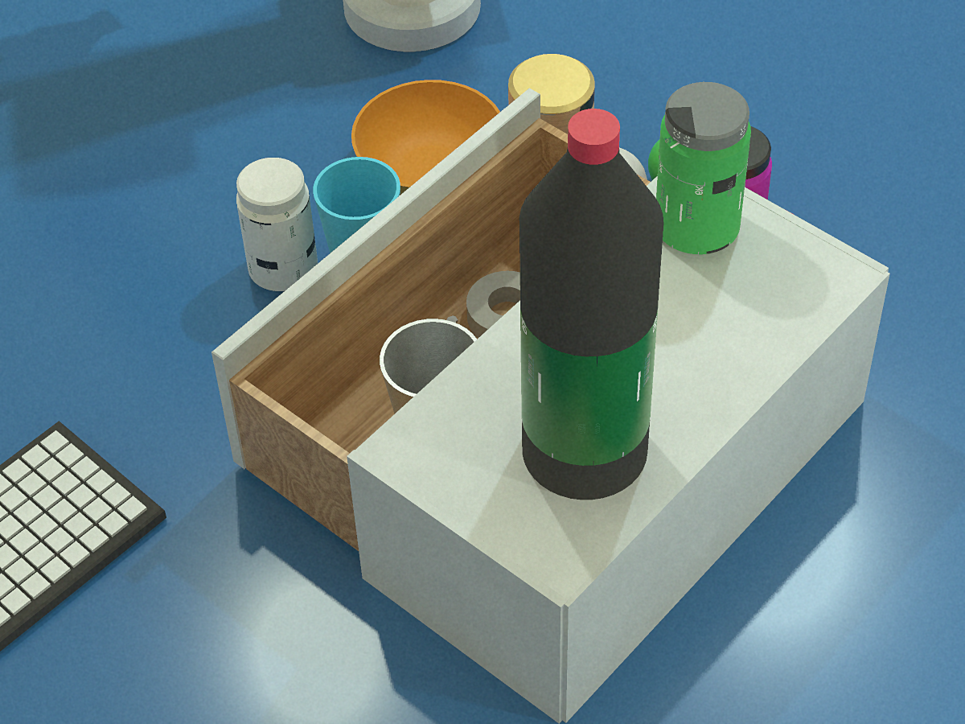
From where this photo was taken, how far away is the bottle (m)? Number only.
1.2
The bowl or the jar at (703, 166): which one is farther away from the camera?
bowl
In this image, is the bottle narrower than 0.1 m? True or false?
true
